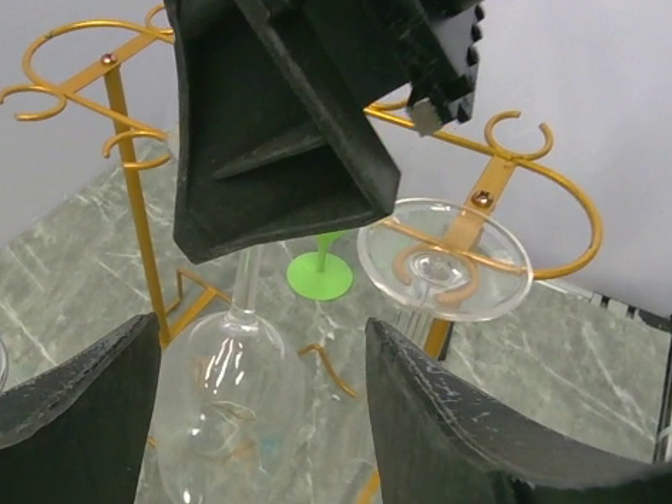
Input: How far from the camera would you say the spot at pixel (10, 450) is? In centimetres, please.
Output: 6.8
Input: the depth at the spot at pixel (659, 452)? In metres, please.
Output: 0.589
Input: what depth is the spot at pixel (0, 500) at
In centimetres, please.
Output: 6.4
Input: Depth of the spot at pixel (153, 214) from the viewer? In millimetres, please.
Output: 754
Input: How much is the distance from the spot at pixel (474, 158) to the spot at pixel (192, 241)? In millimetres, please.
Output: 594
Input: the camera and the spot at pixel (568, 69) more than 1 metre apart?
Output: No.
